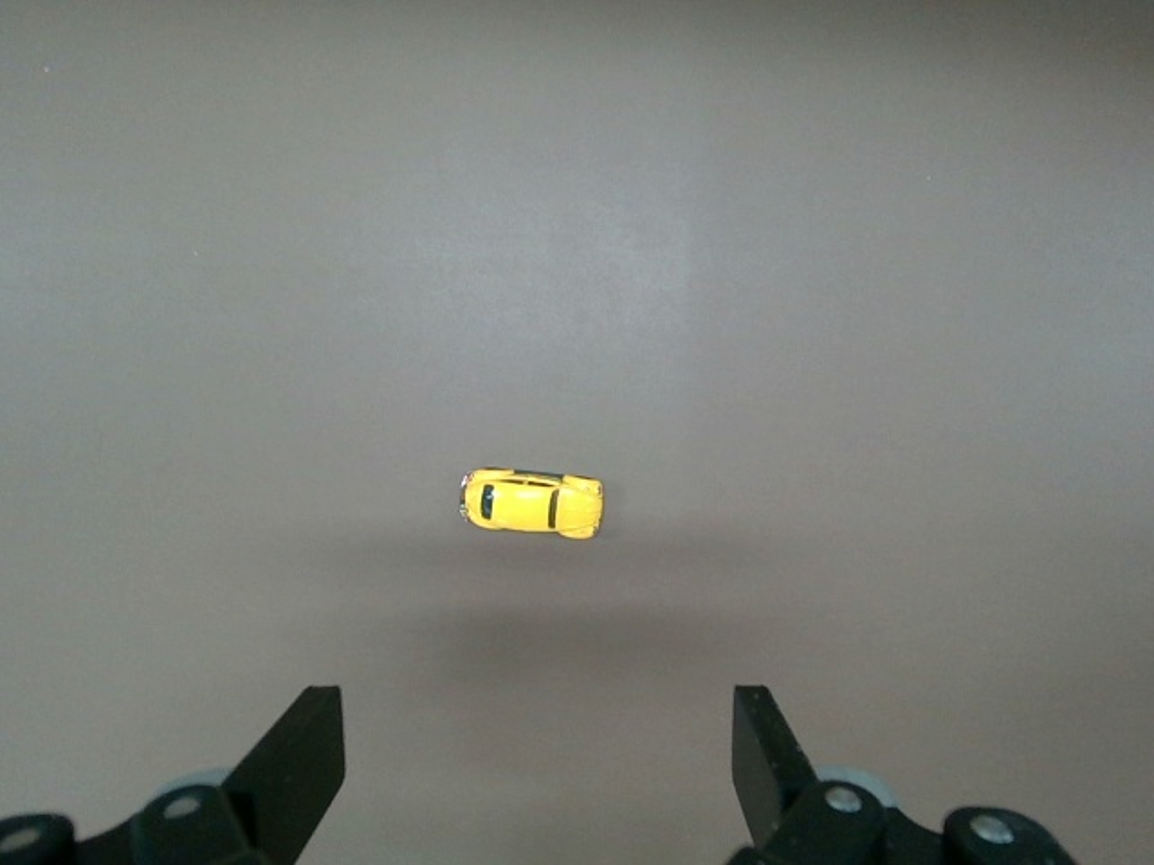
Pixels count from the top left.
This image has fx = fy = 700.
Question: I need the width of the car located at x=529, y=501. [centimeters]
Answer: Roughly 4.5 centimeters.

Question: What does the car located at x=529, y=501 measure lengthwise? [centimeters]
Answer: Probably 11.0 centimeters.

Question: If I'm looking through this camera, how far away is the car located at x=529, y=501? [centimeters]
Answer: The car located at x=529, y=501 sits about 51.8 centimeters away.

